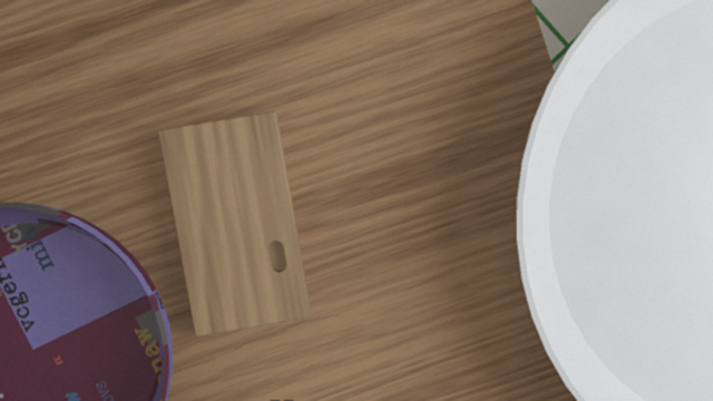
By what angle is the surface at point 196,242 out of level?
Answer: 0 degrees.
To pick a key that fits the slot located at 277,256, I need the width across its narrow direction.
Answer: 7mm.
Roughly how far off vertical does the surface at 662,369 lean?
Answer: 90 degrees.
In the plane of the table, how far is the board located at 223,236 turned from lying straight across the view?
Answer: 80 degrees.
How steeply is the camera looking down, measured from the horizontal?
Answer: 87 degrees.
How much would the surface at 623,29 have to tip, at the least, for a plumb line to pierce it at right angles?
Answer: 37 degrees.
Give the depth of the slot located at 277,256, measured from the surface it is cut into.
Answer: 4mm.
